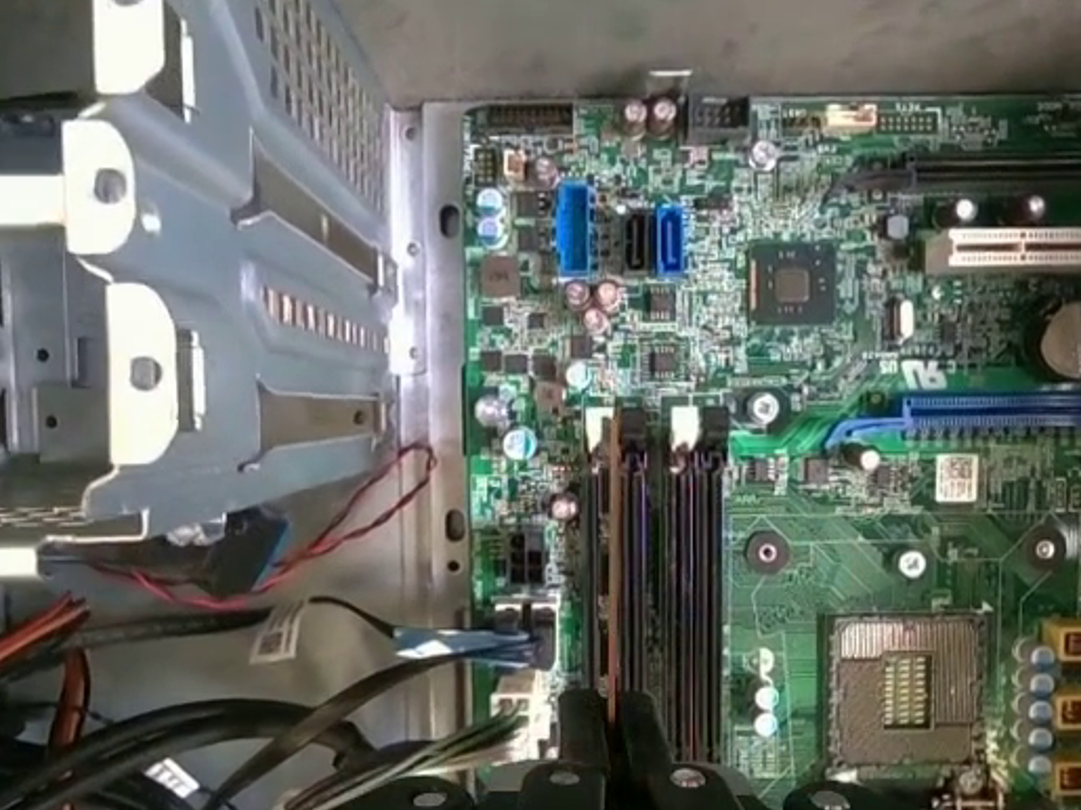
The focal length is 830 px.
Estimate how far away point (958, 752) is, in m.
0.225
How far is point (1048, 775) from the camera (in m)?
0.225
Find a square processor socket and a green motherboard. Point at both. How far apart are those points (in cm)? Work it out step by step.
Square processor socket: at (905, 672), depth ≈ 22.6 cm
Green motherboard: at (914, 326), depth ≈ 22.0 cm
Offset in the image plane ≈ 9.4 cm
Depth offset = 22.6 − 22.0 = 0.6 cm
Total distance = √(offset in the image plane² + depth offset²) = √(9.4² + 0.6²) = 9.4 cm
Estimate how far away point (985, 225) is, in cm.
21.5
